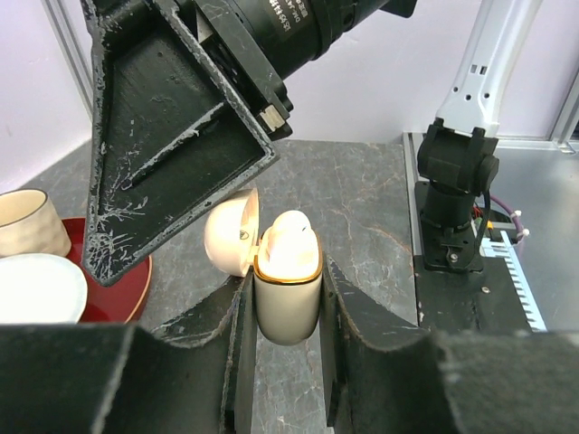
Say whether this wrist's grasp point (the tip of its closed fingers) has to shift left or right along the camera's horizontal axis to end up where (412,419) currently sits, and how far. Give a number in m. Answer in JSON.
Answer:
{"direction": "right", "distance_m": 0.016}

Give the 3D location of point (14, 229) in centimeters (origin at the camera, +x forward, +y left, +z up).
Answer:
(41.6, 33.3, -1.2)

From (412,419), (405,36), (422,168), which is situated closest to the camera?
(412,419)

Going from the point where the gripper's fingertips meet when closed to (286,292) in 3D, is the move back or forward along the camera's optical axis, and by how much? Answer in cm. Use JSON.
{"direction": "back", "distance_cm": 4.2}

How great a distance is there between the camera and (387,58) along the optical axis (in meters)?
0.675

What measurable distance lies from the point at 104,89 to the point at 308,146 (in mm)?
640

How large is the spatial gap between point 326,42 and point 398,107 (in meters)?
0.609

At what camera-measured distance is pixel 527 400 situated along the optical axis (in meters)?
0.030

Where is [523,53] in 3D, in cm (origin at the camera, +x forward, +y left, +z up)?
(63.4, -41.3, 29.8)

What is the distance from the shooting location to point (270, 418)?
313 mm

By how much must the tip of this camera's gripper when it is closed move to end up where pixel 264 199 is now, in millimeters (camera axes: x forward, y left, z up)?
(439, 48, 51)

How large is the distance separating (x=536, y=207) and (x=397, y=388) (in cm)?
60.6

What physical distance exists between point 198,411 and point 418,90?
753 millimetres

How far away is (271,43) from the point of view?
0.151m

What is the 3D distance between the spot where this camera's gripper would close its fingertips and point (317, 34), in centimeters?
10.5

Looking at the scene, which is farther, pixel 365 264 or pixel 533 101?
pixel 533 101

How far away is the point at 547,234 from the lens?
486 mm

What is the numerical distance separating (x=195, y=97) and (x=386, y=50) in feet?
2.129

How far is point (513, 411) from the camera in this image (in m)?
0.030

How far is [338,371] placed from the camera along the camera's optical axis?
0.264 feet

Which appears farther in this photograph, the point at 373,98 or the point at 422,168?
the point at 373,98

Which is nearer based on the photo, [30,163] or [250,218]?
[250,218]

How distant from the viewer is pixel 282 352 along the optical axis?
36.5cm

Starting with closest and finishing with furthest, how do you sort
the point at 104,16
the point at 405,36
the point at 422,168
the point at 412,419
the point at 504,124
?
1. the point at 412,419
2. the point at 104,16
3. the point at 422,168
4. the point at 405,36
5. the point at 504,124

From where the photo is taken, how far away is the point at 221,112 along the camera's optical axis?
114mm

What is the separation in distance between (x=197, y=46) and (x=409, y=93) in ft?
2.257

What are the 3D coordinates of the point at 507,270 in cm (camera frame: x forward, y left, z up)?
(43.1, -26.0, -6.4)
